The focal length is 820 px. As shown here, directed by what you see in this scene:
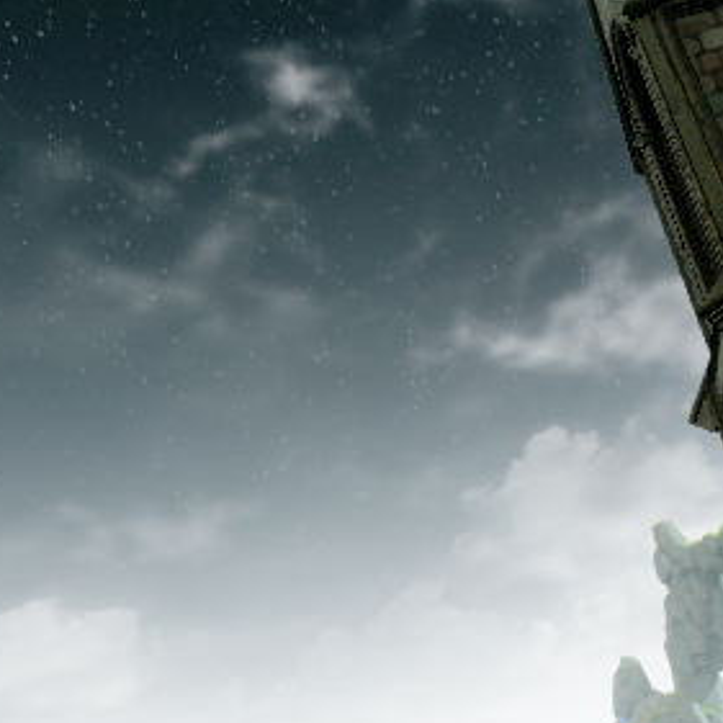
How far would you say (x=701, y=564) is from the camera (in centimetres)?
7500

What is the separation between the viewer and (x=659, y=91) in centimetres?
1248

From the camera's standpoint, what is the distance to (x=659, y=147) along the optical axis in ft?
50.5

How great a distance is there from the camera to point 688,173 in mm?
11937

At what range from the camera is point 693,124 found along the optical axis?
38.7 ft

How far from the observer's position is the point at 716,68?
1220 centimetres
